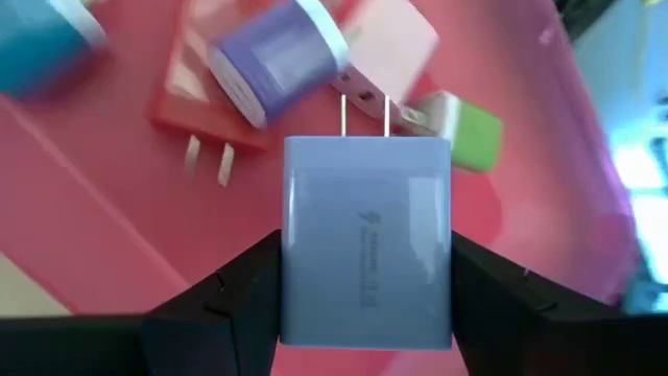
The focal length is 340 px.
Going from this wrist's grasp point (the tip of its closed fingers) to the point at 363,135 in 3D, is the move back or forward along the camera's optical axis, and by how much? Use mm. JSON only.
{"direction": "forward", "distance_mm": 68}

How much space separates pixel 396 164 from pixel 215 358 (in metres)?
0.059

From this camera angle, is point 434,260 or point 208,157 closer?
point 434,260

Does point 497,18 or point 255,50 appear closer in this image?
point 255,50

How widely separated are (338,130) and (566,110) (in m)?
0.108

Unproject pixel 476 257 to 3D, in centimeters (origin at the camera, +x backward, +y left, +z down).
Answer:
(-8.2, -3.5, 1.7)

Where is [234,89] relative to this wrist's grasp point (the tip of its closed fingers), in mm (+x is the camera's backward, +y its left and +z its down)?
(-1, 43, -51)

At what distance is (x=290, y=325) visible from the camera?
0.280 feet

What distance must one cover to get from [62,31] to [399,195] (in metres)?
0.110

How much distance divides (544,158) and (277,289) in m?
0.167

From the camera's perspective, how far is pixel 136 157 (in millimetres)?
135

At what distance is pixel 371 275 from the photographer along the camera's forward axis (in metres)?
0.086

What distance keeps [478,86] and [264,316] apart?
0.167 m

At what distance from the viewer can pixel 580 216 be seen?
188mm

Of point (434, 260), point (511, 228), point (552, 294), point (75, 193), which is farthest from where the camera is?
point (511, 228)

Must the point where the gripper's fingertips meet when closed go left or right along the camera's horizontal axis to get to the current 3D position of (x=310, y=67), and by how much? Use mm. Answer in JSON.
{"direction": "left", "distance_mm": 17}

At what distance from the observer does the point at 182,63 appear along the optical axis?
11.6 cm

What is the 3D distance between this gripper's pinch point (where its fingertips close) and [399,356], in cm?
11.3

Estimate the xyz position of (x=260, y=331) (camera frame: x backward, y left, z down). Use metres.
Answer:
(-0.075, 0.016, 0.032)

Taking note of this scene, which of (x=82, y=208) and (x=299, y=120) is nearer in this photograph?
(x=82, y=208)

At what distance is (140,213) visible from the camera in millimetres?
136

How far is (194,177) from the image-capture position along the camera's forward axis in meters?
0.144

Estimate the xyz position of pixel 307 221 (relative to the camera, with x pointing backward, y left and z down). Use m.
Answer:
(-0.087, 0.006, 0.009)

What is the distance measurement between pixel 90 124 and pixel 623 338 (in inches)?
6.34

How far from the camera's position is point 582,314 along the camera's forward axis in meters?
0.056

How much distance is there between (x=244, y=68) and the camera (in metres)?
0.097

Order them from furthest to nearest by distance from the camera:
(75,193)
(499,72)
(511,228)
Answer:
1. (511,228)
2. (499,72)
3. (75,193)
